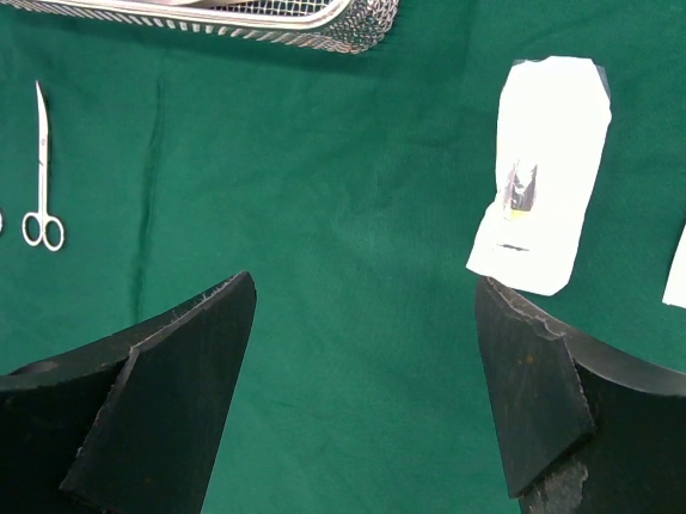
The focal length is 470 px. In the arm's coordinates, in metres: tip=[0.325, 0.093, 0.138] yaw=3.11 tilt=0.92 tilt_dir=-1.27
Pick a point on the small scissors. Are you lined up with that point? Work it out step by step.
Small scissors: pixel (41, 218)
Where the gripper would land, going straight down: (455, 257)
Gap right in the image ~ -0.358 m
Gap up in the image ~ 0.018 m
Image right, in the arm's axes = (cos(yaw), sin(yaw)) = (cos(3.11), sin(3.11)) = (-1.000, 0.032)
Image up, in the arm's axes = (-sin(yaw), cos(yaw)) = (-0.032, -1.000)
Move = gap right * image right + gap up * image up = -0.358 * (-1.000, 0.032) + 0.018 * (-0.032, -1.000) = (0.357, -0.029) m
New position = tip + move = (0.325, 0.093) + (0.357, -0.029) = (0.682, 0.064) m
Length of the move = sqrt(0.357**2 + (-0.029)**2) = 0.358 m
Lined up (within 0.02 m)? 0.358 >= 0.02, so no
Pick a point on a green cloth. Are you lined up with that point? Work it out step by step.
Green cloth: pixel (325, 173)
Where the gripper would land, going straight down: (455, 257)
Gap right in the image ~ -0.082 m
Gap up in the image ~ 0.047 m
Image right, in the arm's axes = (cos(yaw), sin(yaw)) = (cos(3.11), sin(3.11)) = (-1.000, 0.032)
Image up, in the arm's axes = (-sin(yaw), cos(yaw)) = (-0.032, -1.000)
Move = gap right * image right + gap up * image up = -0.082 * (-1.000, 0.032) + 0.047 * (-0.032, -1.000) = (0.080, -0.050) m
New position = tip + move = (0.325, 0.093) + (0.080, -0.050) = (0.405, 0.043) m
Length of the move = sqrt(0.080**2 + (-0.050)**2) = 0.094 m
Lined up (within 0.02 m)? 0.094 >= 0.02, so no
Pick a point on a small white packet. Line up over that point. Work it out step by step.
Small white packet: pixel (553, 102)
Where the gripper would land, going straight down: (455, 257)
Gap right in the image ~ 0.051 m
Gap up in the image ~ 0.078 m
Image right, in the arm's axes = (cos(yaw), sin(yaw)) = (cos(3.11), sin(3.11)) = (-1.000, 0.032)
Image up, in the arm's axes = (-sin(yaw), cos(yaw)) = (-0.032, -1.000)
Move = gap right * image right + gap up * image up = 0.051 * (-1.000, 0.032) + 0.078 * (-0.032, -1.000) = (-0.053, -0.076) m
New position = tip + move = (0.325, 0.093) + (-0.053, -0.076) = (0.272, 0.017) m
Length of the move = sqrt((-0.053)**2 + (-0.076)**2) = 0.093 m
Lined up to begin with (within 0.02 m)? 0.093 >= 0.02, so no
